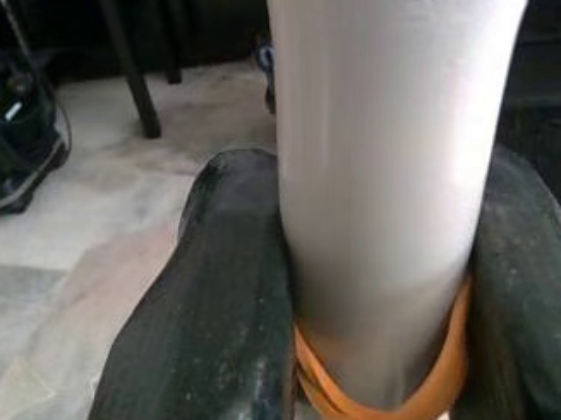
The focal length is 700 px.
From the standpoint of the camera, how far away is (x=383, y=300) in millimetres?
69

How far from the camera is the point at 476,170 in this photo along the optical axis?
6.4 cm

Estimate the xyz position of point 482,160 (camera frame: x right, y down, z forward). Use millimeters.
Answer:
(19, -5, 66)

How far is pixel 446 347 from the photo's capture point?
0.237ft

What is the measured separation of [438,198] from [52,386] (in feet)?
3.680

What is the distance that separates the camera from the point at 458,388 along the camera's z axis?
74 mm

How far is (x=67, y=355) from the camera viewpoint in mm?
1136

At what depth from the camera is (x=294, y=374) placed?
7.0 centimetres

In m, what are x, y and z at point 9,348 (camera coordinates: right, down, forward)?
(-0.430, 0.218, 1.166)

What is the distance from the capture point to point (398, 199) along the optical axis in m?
0.062

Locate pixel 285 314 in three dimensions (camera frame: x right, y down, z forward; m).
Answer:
(0.001, 0.010, 0.068)

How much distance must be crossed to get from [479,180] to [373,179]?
11 mm

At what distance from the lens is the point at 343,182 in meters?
0.063

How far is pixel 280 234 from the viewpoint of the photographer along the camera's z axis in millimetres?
74

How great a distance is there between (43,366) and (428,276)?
1.150 meters
